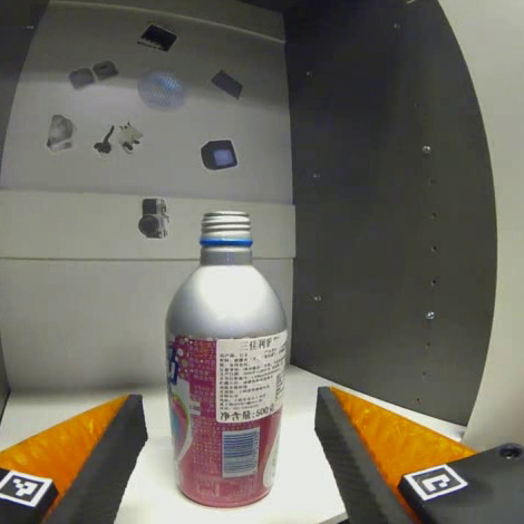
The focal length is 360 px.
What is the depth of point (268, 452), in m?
0.162
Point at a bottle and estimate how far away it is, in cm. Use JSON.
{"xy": [229, 343], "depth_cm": 15.3}
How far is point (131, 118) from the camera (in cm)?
37.7
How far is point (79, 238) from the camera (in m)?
0.342
